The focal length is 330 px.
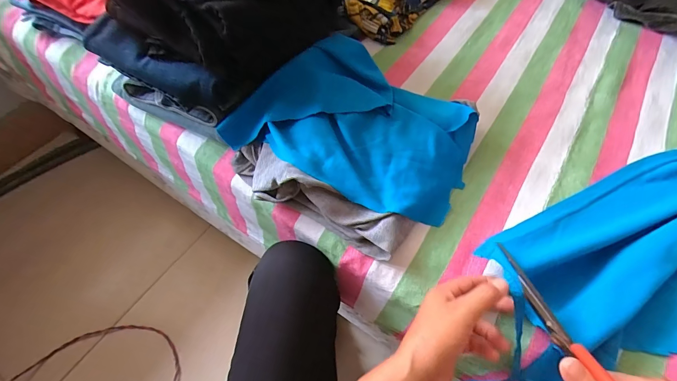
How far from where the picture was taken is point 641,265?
34.4cm

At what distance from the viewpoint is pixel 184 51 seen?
38.7cm

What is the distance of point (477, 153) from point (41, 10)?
30.64 inches

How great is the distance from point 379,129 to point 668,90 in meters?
0.493

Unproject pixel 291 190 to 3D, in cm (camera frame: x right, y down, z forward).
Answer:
(-5.9, 0.0, 41.2)

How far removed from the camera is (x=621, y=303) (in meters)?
0.321

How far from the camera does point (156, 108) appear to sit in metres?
0.495

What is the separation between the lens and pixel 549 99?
516 millimetres

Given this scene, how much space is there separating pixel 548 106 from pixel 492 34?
18.7cm

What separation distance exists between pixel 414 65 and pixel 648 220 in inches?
14.85

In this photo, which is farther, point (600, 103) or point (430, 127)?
point (600, 103)

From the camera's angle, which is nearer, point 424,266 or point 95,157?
point 424,266

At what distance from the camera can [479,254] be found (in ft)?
1.154

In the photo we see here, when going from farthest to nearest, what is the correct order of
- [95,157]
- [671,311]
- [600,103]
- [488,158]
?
[95,157] → [600,103] → [488,158] → [671,311]

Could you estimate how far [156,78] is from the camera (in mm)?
413

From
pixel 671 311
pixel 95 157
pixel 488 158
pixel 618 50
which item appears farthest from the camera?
pixel 95 157

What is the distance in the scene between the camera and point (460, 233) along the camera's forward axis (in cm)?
39.6

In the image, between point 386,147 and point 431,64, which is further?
point 431,64

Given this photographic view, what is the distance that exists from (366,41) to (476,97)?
21.5cm

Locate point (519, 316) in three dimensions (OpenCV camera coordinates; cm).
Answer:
(17.4, 12.1, 31.7)

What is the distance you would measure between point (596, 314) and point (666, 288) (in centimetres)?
10.5

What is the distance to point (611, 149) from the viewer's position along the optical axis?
0.462 metres

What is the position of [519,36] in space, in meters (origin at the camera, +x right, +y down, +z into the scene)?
(0.326, -0.276, 0.592)
